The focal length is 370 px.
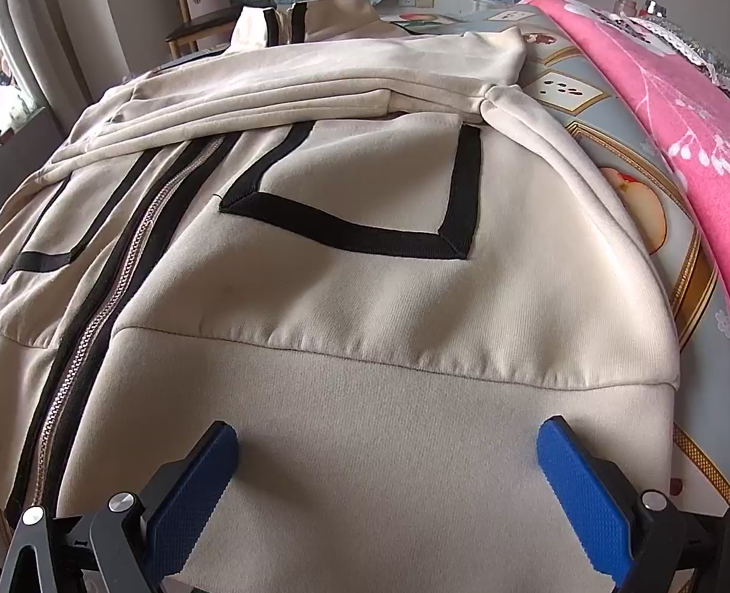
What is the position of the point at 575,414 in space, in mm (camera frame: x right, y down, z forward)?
(69, 38, 103)

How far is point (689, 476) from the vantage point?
0.268 feet

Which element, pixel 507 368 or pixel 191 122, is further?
pixel 191 122

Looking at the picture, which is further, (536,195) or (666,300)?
(536,195)

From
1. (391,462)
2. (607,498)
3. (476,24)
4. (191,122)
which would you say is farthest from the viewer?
(476,24)

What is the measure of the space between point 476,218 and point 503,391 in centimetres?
8.7

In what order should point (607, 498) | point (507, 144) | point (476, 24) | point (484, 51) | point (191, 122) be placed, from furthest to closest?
point (476, 24) → point (484, 51) → point (191, 122) → point (507, 144) → point (607, 498)

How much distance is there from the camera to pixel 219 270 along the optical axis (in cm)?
13.7

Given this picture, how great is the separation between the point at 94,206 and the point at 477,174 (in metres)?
0.25

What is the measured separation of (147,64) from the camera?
48.82 inches

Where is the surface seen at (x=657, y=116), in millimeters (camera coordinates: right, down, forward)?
(259, -171, 228)

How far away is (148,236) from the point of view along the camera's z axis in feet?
0.56

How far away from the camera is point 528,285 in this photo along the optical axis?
13.8cm

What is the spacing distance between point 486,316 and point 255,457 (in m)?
0.09

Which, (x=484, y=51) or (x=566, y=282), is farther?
(x=484, y=51)

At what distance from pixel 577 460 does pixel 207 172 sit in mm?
230

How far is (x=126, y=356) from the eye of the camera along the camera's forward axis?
4.52 inches

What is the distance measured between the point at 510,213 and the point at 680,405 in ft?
0.38

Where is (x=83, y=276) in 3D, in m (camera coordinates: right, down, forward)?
(-0.157, -0.014, 0.162)

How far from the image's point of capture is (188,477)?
3.05 inches

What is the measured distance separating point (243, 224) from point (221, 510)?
0.11 meters

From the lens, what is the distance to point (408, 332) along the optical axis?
0.421 ft

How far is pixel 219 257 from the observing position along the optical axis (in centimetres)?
13.9
